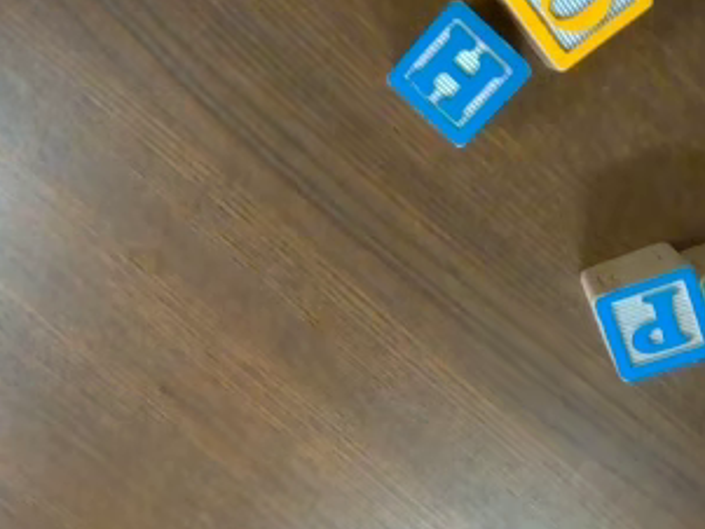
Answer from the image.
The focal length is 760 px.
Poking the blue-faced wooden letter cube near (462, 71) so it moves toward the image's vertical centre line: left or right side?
Right.
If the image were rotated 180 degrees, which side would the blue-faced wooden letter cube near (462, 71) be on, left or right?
Left.
